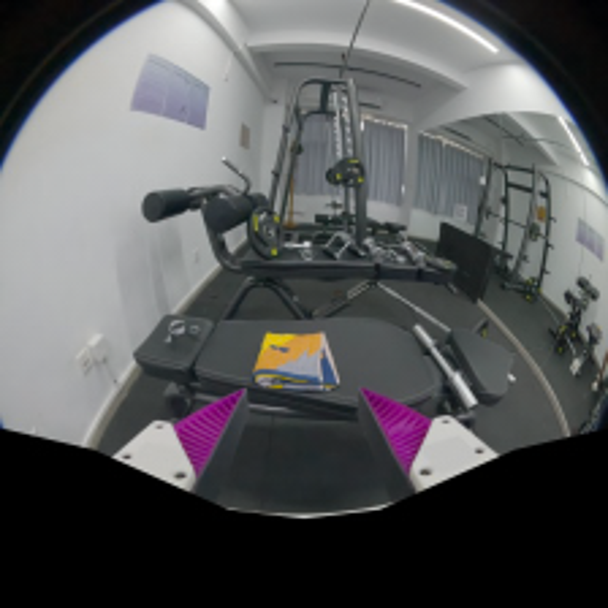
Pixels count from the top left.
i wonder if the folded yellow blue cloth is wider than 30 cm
no
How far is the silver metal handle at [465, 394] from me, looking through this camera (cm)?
Its depth is about 54.4 cm.
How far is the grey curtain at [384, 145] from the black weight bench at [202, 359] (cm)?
About 523.6 cm apart.
